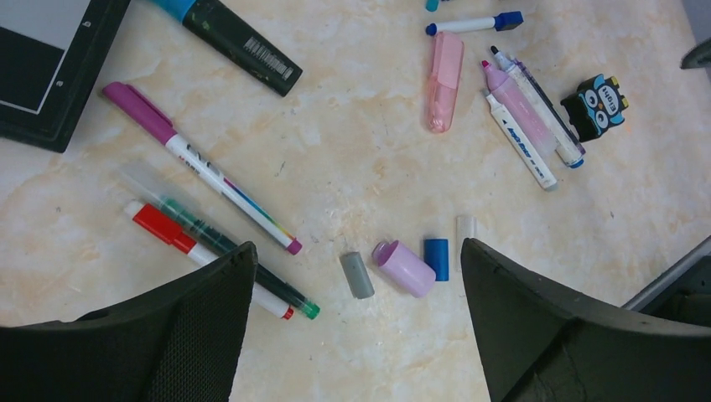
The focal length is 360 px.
The purple-capped pen at (201, 167): how far in front of the fingers, along the direction the hand points (cm)? Just the number. -> 7.0
does the gripper's pointing line pass within 3.9 cm of the green-tipped pen at (279, 287)
Reply YES or NO. -> NO
In the direction the gripper is pointing, how far off is the red-capped pen at (179, 239) (cm)? Just the number. -> 3.1
Could you estimate how far the black highlighter at (240, 41) is from the fingertips of the gripper (cm)? Just the number. -> 16.0
is the red-capped pen at (179, 239) more right than the gripper fingers
Reply YES or NO. -> NO
If we only count the gripper's forward direction, how far is the green-tipped pen at (279, 287) from the fingertips (cm)? Just the number. -> 2.1
Where does the purple-capped pen at (201, 167) sit, left or right, with respect to the gripper? -> left
